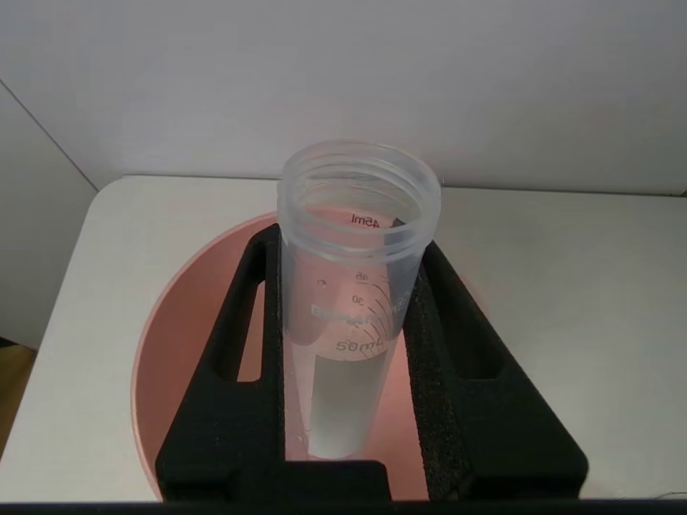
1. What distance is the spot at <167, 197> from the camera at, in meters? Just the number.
0.312
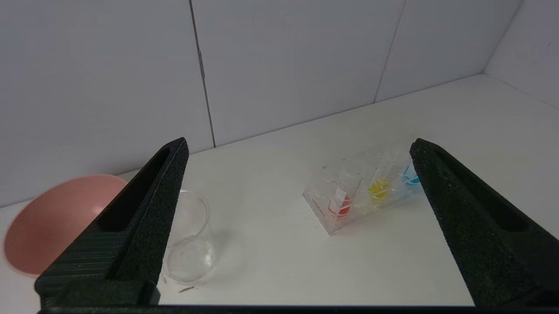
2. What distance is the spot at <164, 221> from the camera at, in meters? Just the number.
0.094
